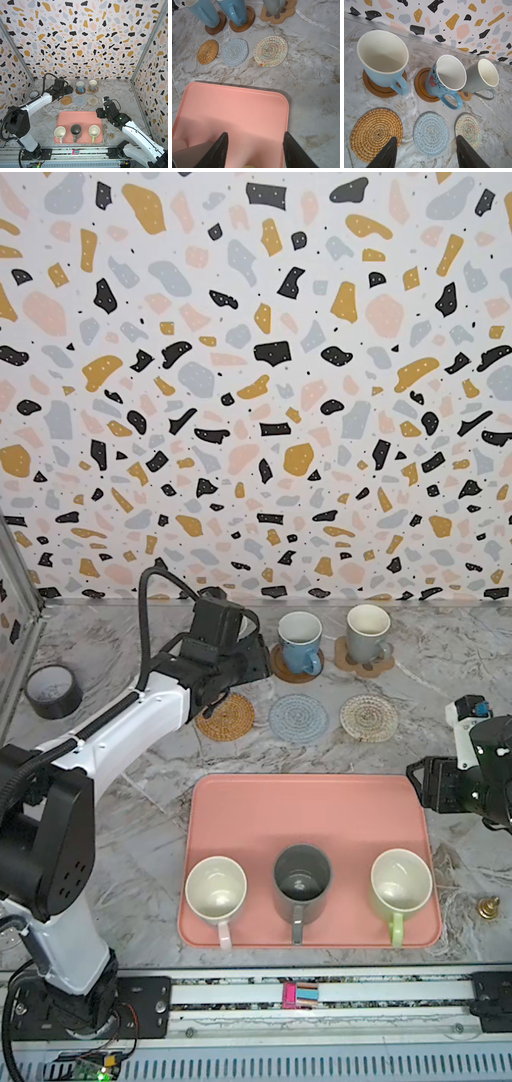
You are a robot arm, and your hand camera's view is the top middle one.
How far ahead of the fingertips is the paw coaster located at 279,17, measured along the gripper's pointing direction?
Around 31.2 cm forward.

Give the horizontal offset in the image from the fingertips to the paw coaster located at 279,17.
Approximately 8.4 cm to the right.

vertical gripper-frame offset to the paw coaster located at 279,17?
Target offset 12.9 cm up.

